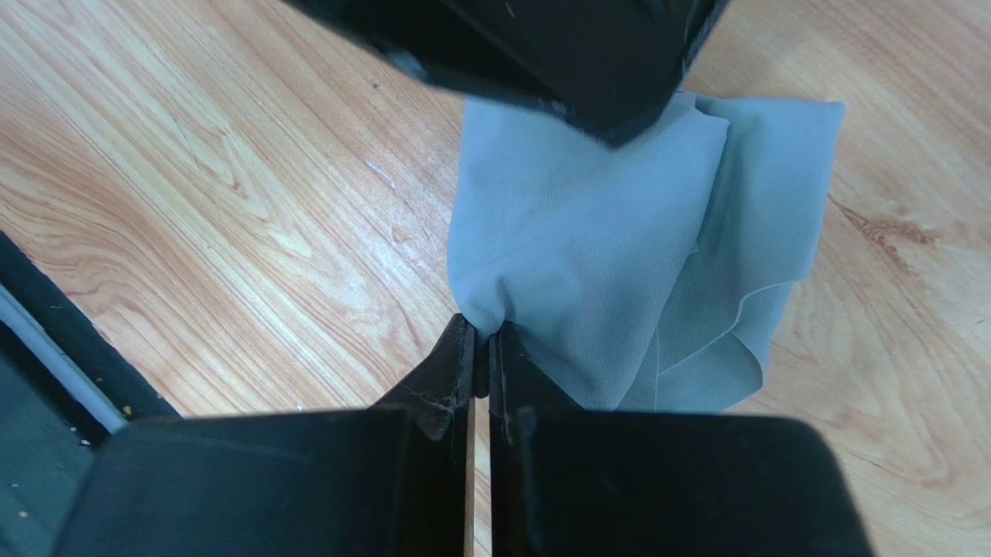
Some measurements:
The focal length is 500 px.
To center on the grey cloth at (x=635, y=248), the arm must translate right.
